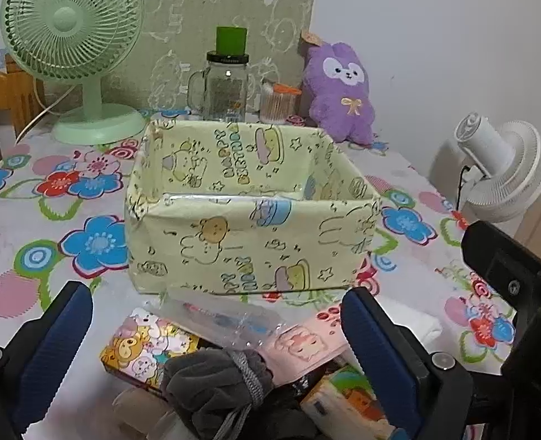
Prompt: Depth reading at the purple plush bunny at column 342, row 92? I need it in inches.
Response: Around 23.6 inches

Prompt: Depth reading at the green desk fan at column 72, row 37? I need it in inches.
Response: Around 13.7 inches

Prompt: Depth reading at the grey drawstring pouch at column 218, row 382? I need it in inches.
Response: Around 6.6 inches

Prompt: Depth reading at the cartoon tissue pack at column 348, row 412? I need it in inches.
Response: Around 6.6 inches

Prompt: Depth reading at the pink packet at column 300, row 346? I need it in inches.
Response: Around 8.5 inches

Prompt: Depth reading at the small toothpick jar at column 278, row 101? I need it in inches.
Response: Around 24.4 inches

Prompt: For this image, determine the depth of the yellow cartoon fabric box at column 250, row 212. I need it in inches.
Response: Around 9.2 inches

